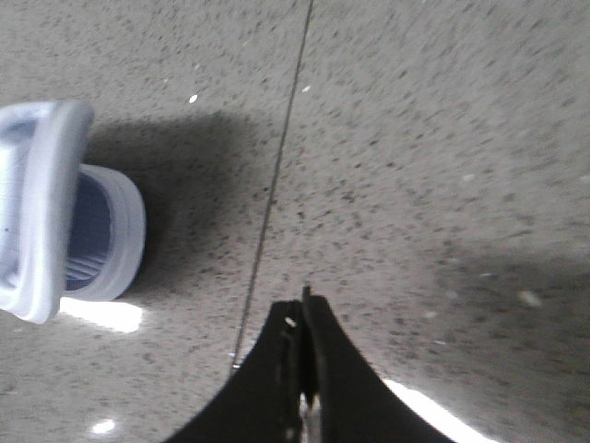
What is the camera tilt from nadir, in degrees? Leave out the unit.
29

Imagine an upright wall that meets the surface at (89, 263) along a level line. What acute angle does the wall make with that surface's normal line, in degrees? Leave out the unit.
33

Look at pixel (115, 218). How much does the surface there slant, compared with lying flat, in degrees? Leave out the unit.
36

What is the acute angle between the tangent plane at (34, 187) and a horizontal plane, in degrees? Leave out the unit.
8

